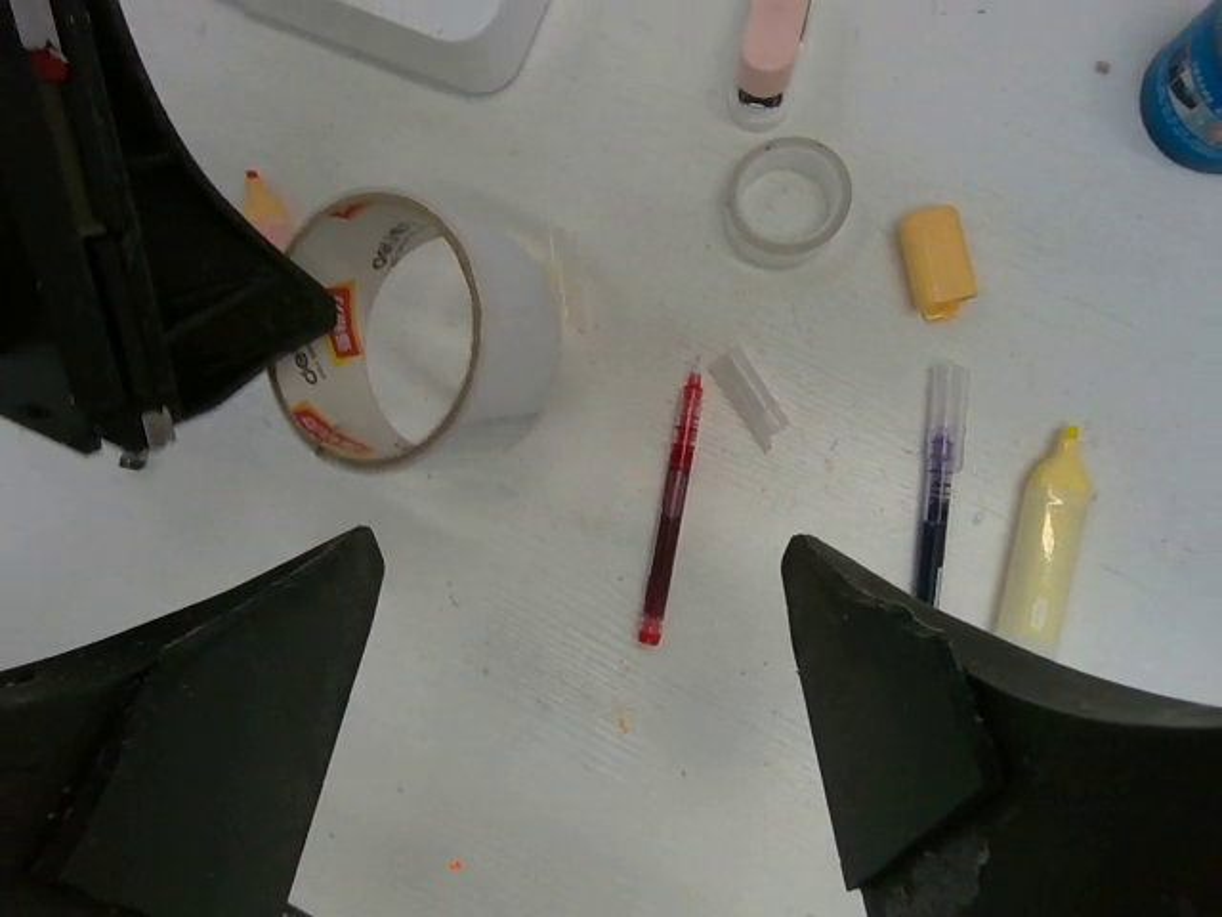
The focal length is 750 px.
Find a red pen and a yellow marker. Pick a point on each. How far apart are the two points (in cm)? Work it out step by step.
Red pen: pixel (669, 507), depth ~ 31.5 cm
Yellow marker: pixel (1047, 535), depth ~ 29.5 cm
Difference across the image ~ 14.9 cm
Depth difference = 31.5 - 29.5 = 2.0 cm
Total distance = sqrt(difference across the image**2 + depth difference**2) = sqrt(14.9**2 + 2.0**2) = 15.0 cm
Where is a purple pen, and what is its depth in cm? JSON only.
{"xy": [936, 488], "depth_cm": 30.4}
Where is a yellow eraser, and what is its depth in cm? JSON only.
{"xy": [936, 258], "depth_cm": 29.9}
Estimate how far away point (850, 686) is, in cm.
11.1
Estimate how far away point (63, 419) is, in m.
0.166
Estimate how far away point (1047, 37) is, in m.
0.314
